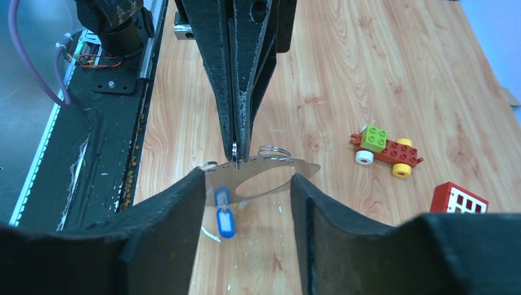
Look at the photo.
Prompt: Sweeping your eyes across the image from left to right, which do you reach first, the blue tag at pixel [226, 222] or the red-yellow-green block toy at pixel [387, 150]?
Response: the blue tag

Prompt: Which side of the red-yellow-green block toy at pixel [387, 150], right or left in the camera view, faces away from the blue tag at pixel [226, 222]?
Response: right

